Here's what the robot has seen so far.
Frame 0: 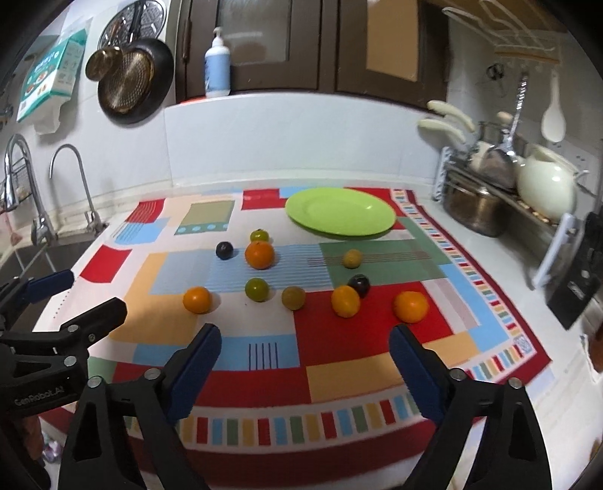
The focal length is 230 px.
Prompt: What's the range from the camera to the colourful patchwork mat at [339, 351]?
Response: Relative to the camera, the colourful patchwork mat at [339, 351] sits at a depth of 0.219 meters.

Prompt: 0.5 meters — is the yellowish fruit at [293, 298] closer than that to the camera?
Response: yes

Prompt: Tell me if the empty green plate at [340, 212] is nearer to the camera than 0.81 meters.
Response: yes

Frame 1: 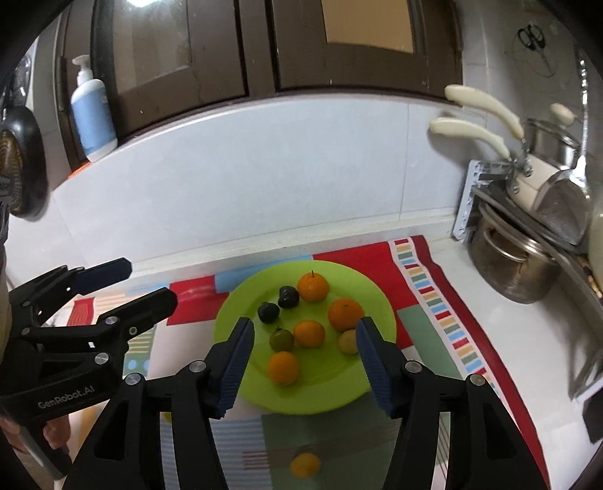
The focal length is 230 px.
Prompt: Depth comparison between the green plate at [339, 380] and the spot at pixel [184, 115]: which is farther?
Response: Comparing the spot at pixel [184, 115] and the green plate at [339, 380], the more distant object is the spot at pixel [184, 115].

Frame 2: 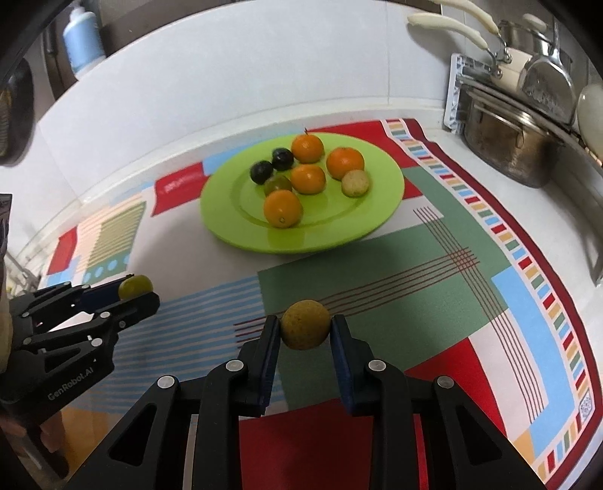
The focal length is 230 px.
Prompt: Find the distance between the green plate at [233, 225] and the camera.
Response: The green plate at [233, 225] lies at roughly 0.205 meters from the camera.

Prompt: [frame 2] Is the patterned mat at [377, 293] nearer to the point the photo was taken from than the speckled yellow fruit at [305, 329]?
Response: no

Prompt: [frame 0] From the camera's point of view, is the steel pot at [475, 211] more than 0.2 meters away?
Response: yes

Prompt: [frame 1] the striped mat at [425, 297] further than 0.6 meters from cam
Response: no

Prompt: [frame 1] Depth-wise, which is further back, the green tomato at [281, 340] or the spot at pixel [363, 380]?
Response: Out of the green tomato at [281, 340] and the spot at pixel [363, 380], the one further from the camera is the green tomato at [281, 340].

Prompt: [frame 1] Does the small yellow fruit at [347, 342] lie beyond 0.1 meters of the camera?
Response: yes

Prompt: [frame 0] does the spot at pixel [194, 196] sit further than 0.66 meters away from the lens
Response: no

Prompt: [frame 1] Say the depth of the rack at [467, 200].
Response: Relative to the camera, the rack at [467, 200] sits at a depth of 0.318 meters.

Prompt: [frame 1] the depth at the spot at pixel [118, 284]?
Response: The spot at pixel [118, 284] appears at a camera distance of 0.325 meters.

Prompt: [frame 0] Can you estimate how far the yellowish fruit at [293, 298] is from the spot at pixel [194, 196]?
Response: The real-world distance between the spot at pixel [194, 196] and the yellowish fruit at [293, 298] is approximately 0.406 meters.

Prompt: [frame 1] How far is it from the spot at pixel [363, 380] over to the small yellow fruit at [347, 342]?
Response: Between the spot at pixel [363, 380] and the small yellow fruit at [347, 342], the distance is 0.045 meters.

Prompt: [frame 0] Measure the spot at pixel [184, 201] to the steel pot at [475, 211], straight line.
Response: distance from the spot at pixel [184, 201] to the steel pot at [475, 211] is roughly 0.694 meters

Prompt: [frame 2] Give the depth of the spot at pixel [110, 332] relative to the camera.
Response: The spot at pixel [110, 332] appears at a camera distance of 0.093 meters.

